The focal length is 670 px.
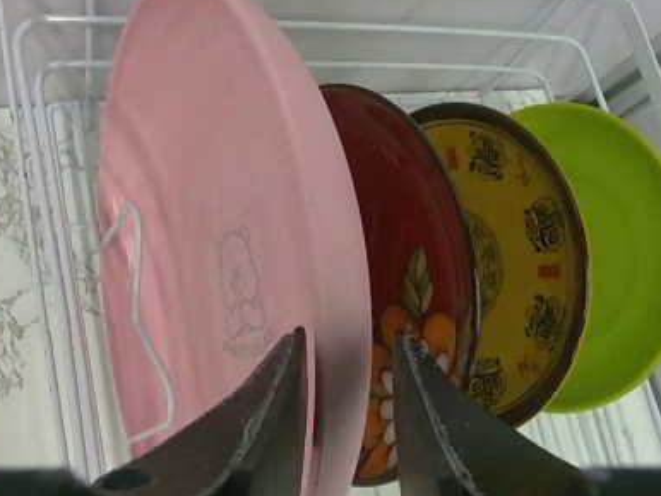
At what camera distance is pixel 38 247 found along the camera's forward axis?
320mm

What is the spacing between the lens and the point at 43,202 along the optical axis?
1.074 feet

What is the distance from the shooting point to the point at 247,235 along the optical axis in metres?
0.21

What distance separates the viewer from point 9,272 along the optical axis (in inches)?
12.30

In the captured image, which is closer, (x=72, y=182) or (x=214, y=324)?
(x=214, y=324)

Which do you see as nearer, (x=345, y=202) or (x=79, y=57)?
(x=345, y=202)

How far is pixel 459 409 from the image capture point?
97mm

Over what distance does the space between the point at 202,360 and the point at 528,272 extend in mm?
140

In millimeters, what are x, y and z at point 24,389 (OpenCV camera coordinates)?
(-135, 63, 300)

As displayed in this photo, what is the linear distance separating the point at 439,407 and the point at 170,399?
193 millimetres

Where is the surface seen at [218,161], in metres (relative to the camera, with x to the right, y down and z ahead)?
(-0.037, -0.029, 0.226)

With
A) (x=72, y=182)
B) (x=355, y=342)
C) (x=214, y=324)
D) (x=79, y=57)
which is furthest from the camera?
(x=72, y=182)

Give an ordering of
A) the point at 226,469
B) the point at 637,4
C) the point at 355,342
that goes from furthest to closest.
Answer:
the point at 637,4 > the point at 355,342 > the point at 226,469

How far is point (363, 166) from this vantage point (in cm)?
25.3

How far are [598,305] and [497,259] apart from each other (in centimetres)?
6.0

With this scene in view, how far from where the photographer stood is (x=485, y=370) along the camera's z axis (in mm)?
294

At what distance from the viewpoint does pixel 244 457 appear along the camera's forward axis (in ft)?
0.27

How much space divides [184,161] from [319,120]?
0.11 meters

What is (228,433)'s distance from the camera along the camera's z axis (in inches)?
3.56

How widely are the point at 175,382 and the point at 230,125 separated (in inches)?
4.63

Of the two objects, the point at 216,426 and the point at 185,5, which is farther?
the point at 185,5

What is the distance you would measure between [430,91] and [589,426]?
234mm

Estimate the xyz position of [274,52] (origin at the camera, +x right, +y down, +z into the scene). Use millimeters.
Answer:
(-13, -46, 157)
